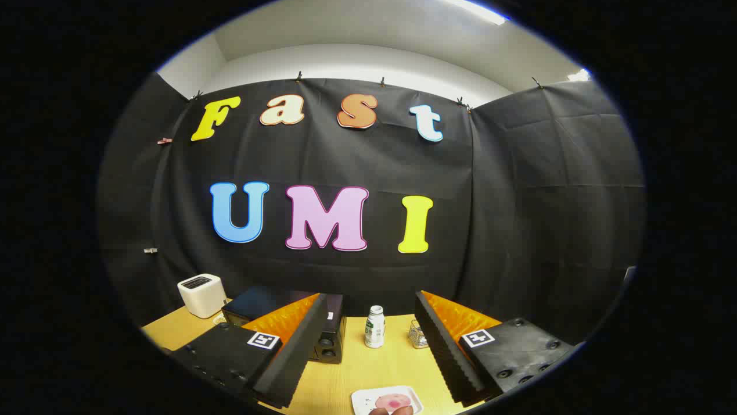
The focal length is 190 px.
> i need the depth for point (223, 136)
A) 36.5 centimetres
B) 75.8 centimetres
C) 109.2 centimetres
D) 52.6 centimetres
B) 75.8 centimetres
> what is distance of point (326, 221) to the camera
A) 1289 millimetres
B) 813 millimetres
B) 813 millimetres
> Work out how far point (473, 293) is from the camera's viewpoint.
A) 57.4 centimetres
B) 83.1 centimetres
B) 83.1 centimetres
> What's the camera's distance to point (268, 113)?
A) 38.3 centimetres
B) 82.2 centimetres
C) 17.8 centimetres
B) 82.2 centimetres
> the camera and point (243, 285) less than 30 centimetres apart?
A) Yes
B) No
B) No
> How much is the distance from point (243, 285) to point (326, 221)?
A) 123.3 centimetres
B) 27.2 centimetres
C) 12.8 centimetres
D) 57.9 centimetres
D) 57.9 centimetres
